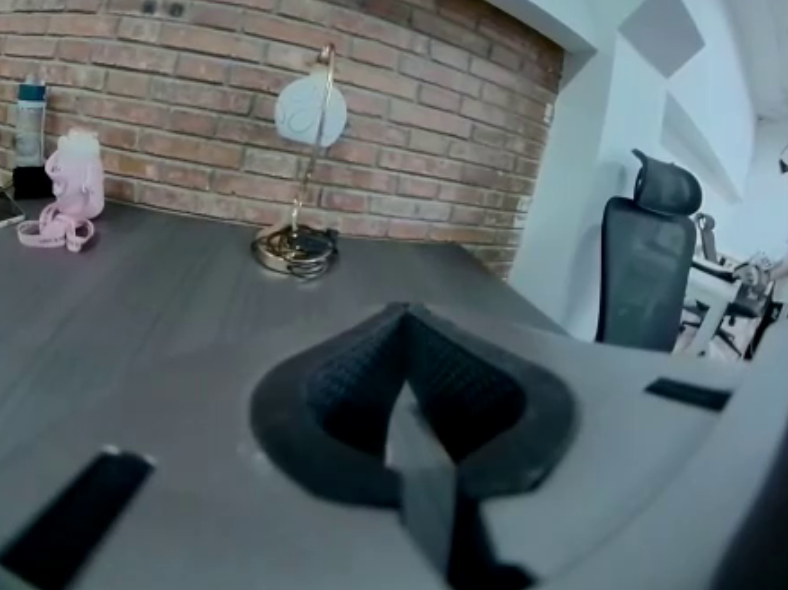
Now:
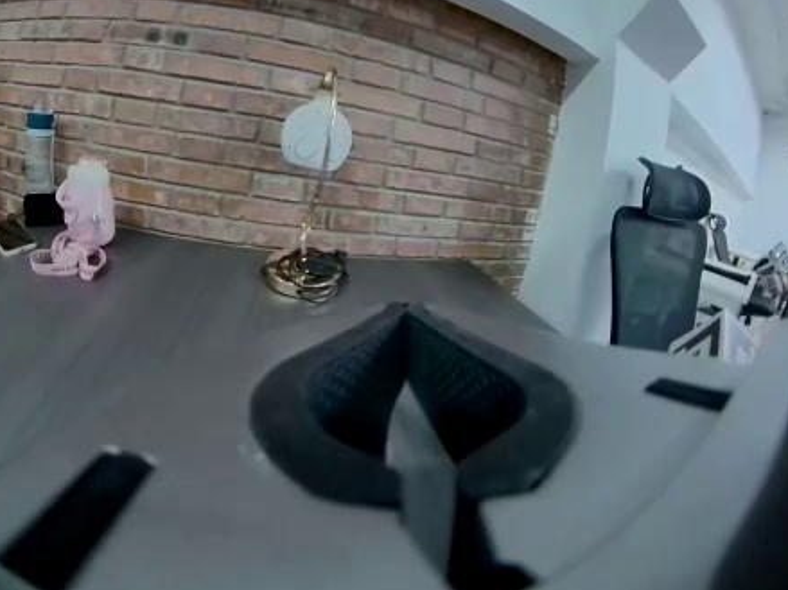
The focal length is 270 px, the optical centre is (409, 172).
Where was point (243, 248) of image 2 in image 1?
[233, 224]
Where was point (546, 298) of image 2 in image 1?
[536, 285]
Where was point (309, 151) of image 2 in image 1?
[303, 125]
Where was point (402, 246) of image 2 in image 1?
[394, 227]
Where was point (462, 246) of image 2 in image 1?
[453, 230]
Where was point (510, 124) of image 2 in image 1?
[506, 110]
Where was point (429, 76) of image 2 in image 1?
[427, 57]
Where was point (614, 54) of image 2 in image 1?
[613, 47]
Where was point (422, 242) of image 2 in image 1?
[414, 224]
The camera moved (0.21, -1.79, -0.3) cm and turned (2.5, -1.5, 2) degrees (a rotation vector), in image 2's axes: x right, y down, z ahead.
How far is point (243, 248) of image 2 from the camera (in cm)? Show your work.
Same point in image 1: (233, 224)
Lens distortion: too large to triangulate
Depth ≈ 53.8 cm
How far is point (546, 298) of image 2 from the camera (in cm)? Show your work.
Same point in image 1: (536, 285)
Lens distortion: too large to triangulate
Depth ≈ 75.1 cm
